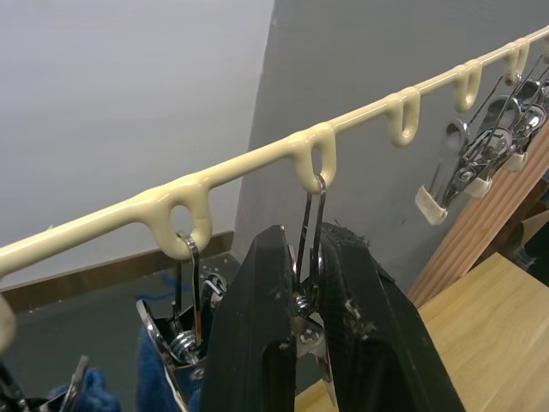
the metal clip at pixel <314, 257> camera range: 8.8 cm
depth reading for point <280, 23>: 81.2 cm
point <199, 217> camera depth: 9.3 cm
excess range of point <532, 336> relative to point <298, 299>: 27.5 cm
